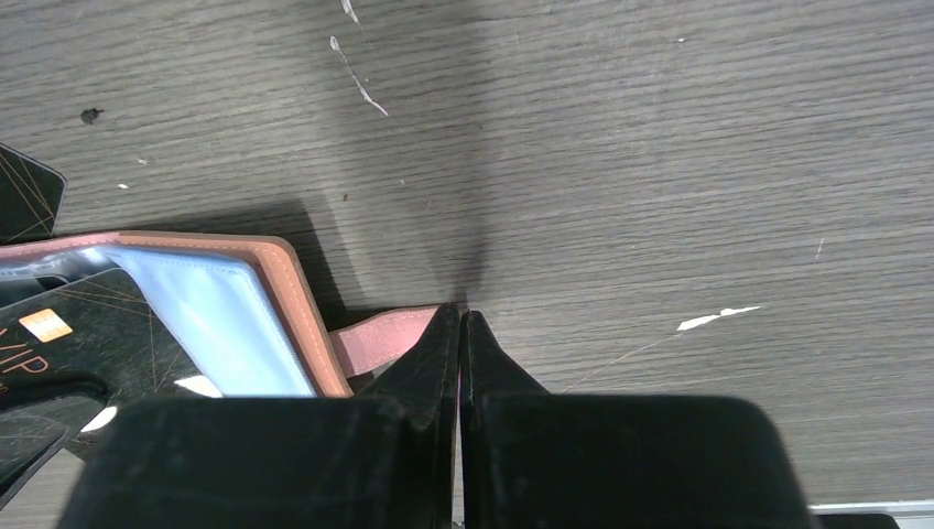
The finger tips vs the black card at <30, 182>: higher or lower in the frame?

lower

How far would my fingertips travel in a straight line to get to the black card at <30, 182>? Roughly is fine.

13 cm

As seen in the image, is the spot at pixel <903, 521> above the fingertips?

no

